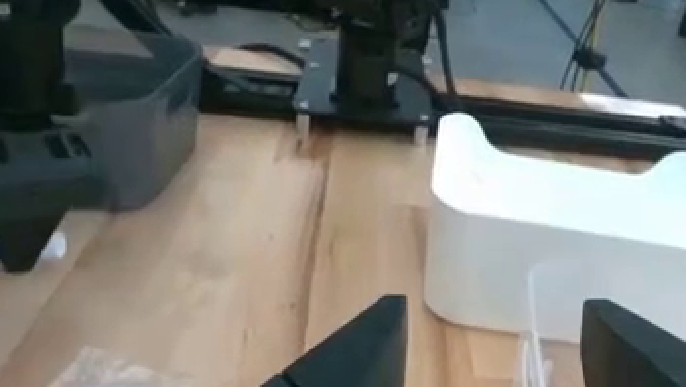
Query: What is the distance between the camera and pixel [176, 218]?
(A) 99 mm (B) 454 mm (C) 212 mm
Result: B
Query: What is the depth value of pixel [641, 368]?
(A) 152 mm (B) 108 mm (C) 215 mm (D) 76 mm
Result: D
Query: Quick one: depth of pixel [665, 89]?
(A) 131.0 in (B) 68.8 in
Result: A
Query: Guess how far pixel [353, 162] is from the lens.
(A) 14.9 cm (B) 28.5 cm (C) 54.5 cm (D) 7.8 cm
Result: C
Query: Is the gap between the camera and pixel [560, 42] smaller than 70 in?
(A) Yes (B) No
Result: B
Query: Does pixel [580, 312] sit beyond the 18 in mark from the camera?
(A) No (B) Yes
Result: A
